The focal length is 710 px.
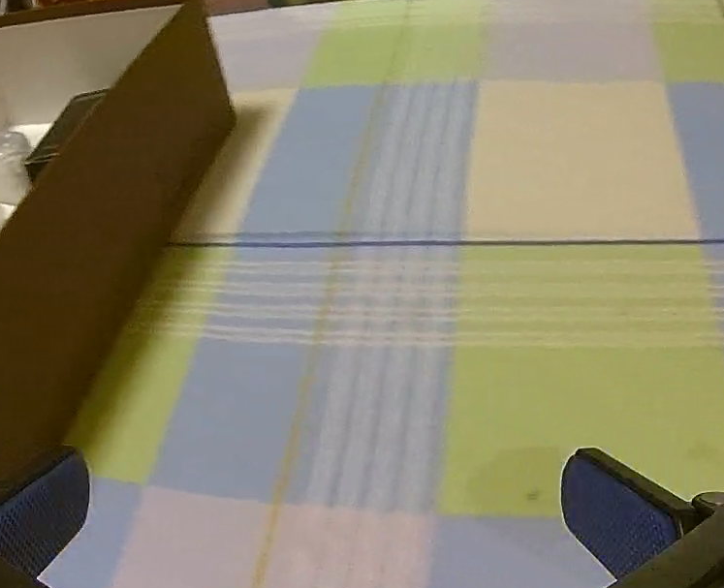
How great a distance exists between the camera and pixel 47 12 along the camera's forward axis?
1.635 ft

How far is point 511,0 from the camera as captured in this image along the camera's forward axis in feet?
2.017

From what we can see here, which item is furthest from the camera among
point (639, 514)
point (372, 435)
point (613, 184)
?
point (613, 184)

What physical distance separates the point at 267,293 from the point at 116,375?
0.328 feet

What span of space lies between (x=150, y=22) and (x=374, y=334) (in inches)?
11.27

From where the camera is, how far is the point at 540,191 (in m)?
0.447

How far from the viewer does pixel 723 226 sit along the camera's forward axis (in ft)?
1.325

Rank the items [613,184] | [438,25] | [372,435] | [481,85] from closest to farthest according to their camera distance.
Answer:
[372,435], [613,184], [481,85], [438,25]

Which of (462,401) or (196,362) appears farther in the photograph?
(196,362)

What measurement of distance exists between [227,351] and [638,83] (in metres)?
0.358

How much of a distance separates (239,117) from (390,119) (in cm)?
12.1

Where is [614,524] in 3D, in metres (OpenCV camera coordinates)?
(0.040, 0.037, 0.107)

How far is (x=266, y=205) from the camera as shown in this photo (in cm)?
47.6

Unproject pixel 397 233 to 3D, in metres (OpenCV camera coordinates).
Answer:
(0.022, -0.036, 0.441)

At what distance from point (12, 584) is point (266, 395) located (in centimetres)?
31.0

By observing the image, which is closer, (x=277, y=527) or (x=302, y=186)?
(x=277, y=527)

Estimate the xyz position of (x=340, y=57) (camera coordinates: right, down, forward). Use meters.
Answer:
(-0.017, -0.197, 0.586)

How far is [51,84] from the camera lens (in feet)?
1.813

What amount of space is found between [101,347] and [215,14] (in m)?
0.414

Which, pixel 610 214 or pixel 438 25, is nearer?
pixel 610 214

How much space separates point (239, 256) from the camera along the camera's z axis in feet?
1.475

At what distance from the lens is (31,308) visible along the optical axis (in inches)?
13.26

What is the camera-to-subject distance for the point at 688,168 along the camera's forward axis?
1.445ft
